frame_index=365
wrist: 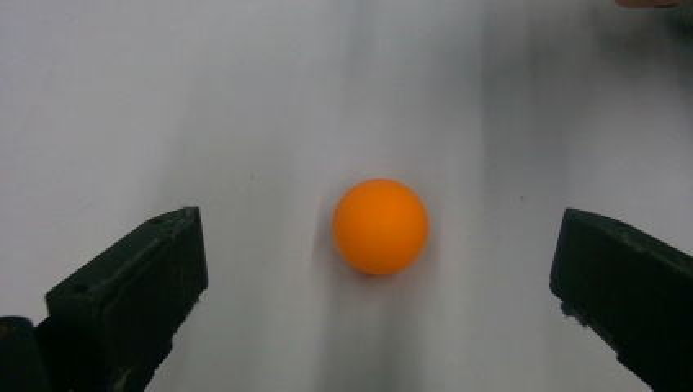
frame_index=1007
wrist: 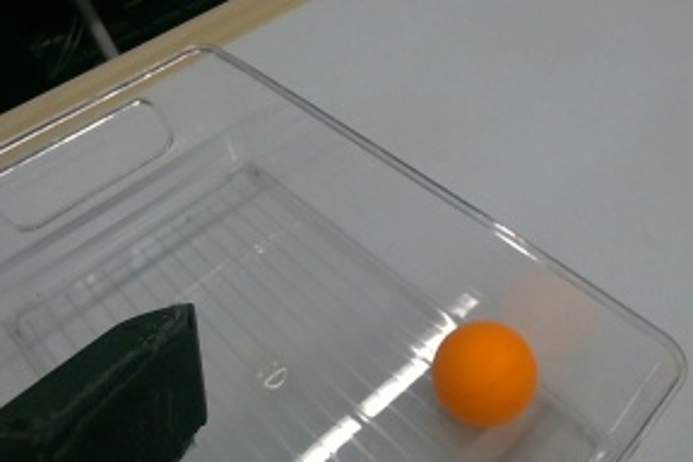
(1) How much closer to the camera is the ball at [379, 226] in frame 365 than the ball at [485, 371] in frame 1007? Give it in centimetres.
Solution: 5.4 cm
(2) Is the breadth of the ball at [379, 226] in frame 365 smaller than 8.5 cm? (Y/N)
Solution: Y
